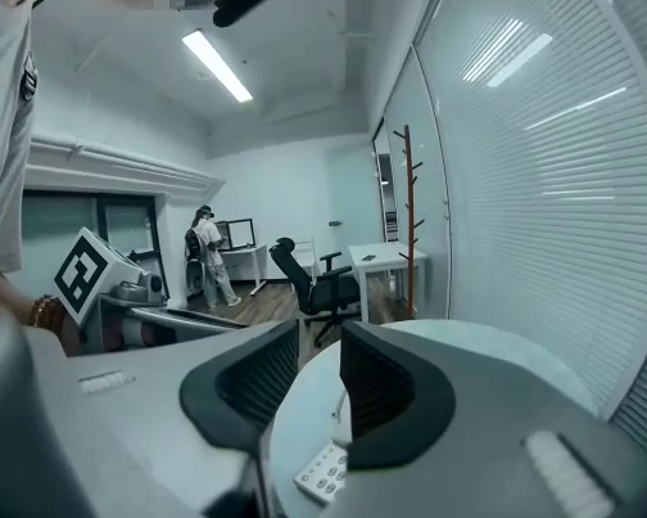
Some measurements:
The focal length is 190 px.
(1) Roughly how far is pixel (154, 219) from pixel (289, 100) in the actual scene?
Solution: ~3.20 metres
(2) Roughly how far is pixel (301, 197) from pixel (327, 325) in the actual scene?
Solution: ~2.26 metres
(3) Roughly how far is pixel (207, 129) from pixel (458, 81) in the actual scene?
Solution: ~4.37 metres
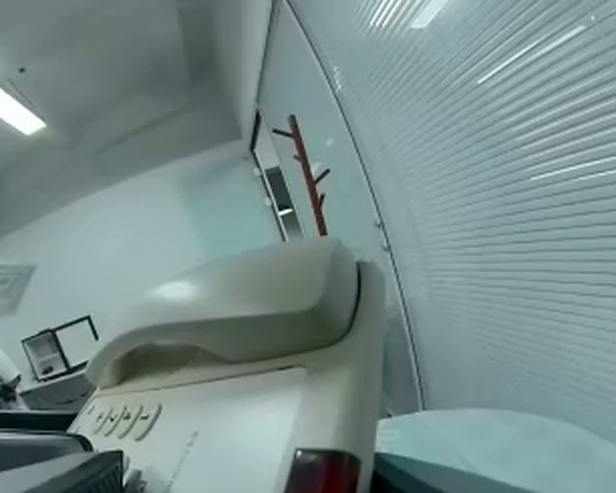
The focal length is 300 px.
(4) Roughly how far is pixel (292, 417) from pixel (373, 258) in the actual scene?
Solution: ~1.41 metres
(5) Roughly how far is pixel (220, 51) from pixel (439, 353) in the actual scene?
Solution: ~3.12 metres
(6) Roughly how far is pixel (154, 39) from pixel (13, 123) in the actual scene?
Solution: ~1.51 metres
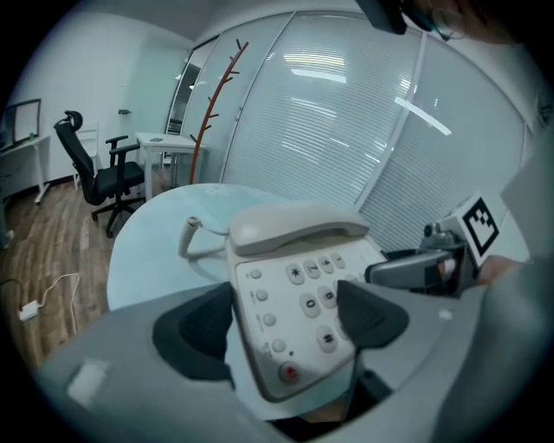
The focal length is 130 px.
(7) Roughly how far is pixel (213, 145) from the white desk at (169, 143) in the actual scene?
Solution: ~0.41 metres
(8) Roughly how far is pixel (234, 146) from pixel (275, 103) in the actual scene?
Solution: ~0.49 metres
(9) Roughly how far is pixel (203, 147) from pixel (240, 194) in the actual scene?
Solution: ~1.00 metres
